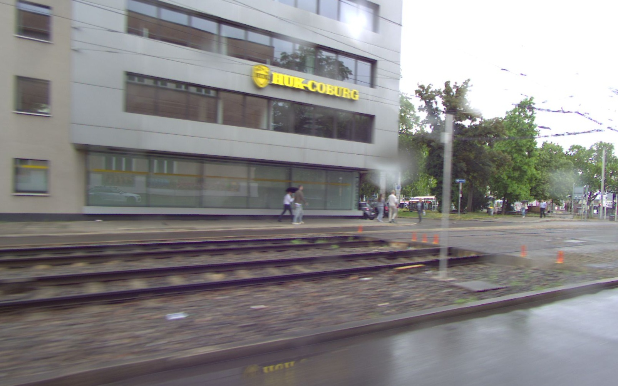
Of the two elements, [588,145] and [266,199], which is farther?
[588,145]

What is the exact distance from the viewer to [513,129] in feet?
140

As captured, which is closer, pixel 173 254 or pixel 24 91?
pixel 173 254

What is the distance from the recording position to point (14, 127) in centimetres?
1626

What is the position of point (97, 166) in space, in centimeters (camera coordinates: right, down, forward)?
(-966, -117, 1778)

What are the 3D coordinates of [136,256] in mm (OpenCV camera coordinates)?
(-3932, 1402, 8768)

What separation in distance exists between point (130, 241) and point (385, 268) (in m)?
6.78

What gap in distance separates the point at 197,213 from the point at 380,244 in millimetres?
11413

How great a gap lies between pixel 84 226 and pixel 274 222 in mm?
8004

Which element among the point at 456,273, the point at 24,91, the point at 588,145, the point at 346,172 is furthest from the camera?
the point at 588,145

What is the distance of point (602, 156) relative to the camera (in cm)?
7392

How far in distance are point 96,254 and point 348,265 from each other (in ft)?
18.2

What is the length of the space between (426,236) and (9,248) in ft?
39.6

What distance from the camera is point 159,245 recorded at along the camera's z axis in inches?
411

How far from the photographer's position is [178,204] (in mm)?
19307

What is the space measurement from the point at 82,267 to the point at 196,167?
1318 centimetres

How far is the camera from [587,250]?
424 inches

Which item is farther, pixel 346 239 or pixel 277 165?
pixel 277 165

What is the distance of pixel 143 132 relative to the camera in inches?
629

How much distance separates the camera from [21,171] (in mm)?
16634

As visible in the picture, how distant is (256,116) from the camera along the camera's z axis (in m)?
19.9

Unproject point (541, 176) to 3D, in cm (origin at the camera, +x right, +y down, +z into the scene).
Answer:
(3305, -231, 5269)

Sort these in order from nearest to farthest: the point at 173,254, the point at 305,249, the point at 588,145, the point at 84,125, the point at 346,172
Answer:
1. the point at 173,254
2. the point at 305,249
3. the point at 84,125
4. the point at 346,172
5. the point at 588,145
